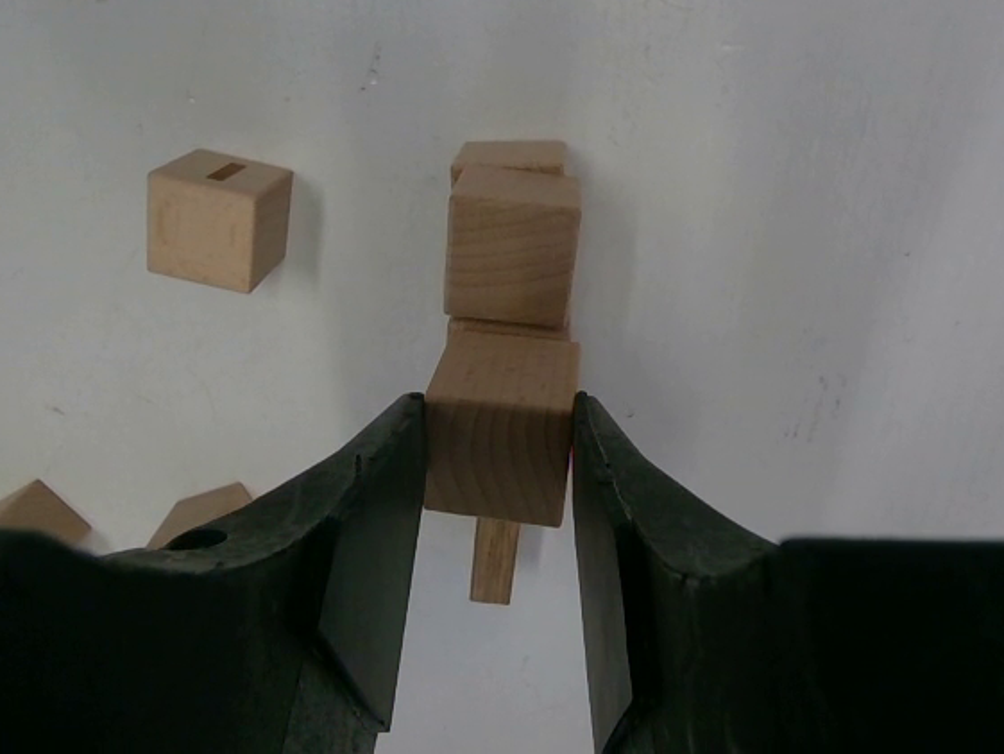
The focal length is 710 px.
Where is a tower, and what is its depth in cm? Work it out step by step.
Pixel: (514, 244)
Edges: (440, 363), (577, 378)
Size in the image = sqrt((577 - 440)**2 + (378 - 363)**2) = 138 px
True size ~ 3.0 cm
Depth = focal length * true size / size in the image = 710 * 3.0 / 138 = 15.4 cm
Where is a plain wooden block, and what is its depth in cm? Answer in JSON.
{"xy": [502, 452], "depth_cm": 14.7}
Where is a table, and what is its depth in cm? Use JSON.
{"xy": [799, 111], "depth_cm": 20.1}
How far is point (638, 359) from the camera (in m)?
0.24
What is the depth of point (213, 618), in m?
0.05
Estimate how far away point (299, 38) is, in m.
0.20
